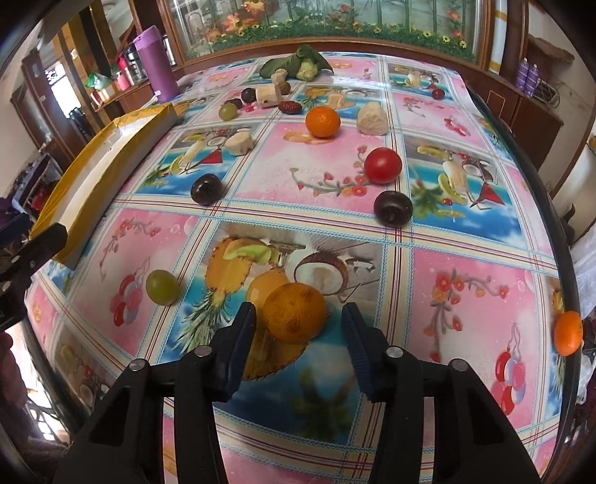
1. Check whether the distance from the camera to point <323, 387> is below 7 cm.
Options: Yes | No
No
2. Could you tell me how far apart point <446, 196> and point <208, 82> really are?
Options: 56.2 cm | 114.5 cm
56.2 cm
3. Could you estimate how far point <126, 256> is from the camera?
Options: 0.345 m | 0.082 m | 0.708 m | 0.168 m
0.168 m
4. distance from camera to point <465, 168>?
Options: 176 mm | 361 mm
176 mm
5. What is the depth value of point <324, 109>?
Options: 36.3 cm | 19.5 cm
19.5 cm
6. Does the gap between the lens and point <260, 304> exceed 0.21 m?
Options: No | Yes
No
